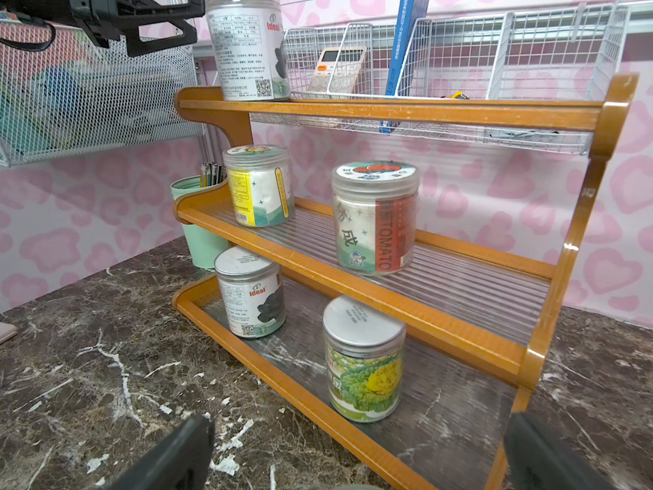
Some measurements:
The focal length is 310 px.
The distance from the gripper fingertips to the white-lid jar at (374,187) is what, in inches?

7.8 inches.

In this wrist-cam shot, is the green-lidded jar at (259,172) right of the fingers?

No.

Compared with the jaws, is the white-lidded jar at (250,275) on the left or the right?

Left.

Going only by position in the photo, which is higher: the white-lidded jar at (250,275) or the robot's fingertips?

The white-lidded jar at (250,275).

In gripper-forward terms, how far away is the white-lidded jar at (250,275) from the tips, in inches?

10.9 inches.

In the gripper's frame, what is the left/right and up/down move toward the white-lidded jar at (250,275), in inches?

Left by 5.4 inches / down by 4.1 inches.

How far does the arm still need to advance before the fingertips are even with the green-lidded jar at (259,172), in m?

0.320 meters.

